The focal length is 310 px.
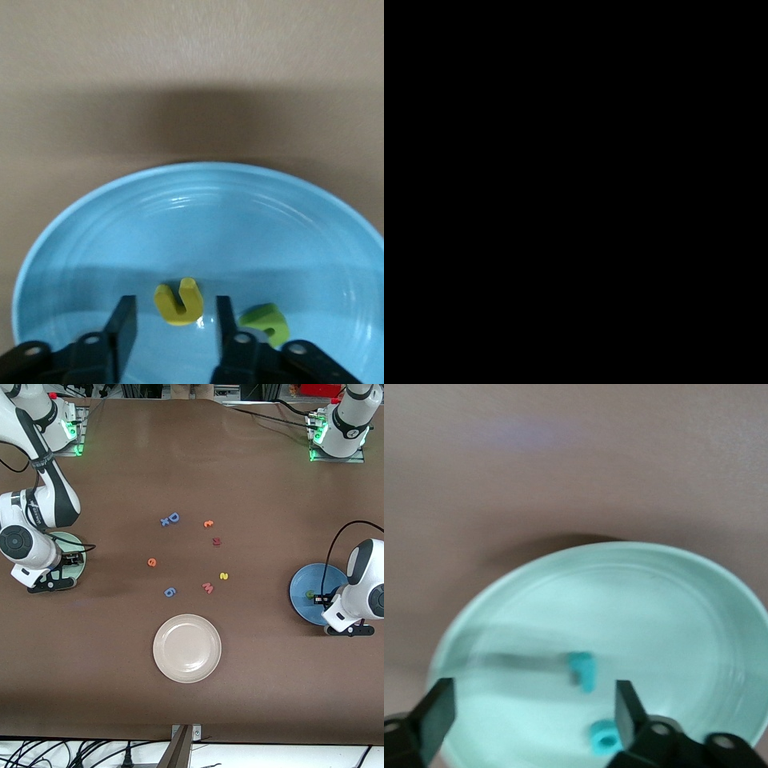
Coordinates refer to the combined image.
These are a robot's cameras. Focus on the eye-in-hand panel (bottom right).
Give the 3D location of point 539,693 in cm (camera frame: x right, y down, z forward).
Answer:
(-2.3, 7.5, 19.5)

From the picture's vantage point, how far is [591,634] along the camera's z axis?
7.26 inches

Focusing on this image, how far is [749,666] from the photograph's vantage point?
0.618ft

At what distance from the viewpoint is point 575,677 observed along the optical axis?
194 mm

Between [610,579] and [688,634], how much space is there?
2.46 inches

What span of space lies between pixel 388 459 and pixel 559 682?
0.512ft

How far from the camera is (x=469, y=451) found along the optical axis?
0.148m

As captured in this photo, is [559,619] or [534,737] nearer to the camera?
[559,619]

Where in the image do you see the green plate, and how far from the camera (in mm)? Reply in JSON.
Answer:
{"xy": [660, 608], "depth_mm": 183}

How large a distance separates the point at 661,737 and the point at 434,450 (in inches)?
6.17

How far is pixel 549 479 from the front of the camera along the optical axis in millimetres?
156

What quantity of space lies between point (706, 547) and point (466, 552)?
0.435ft

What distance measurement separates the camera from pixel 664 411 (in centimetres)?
15.1

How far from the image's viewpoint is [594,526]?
167mm

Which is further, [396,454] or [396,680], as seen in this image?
[396,680]

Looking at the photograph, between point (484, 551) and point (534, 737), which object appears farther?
point (534, 737)

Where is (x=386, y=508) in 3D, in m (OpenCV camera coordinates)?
(-0.098, -0.035, 0.153)

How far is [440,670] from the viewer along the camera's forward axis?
15.7 centimetres
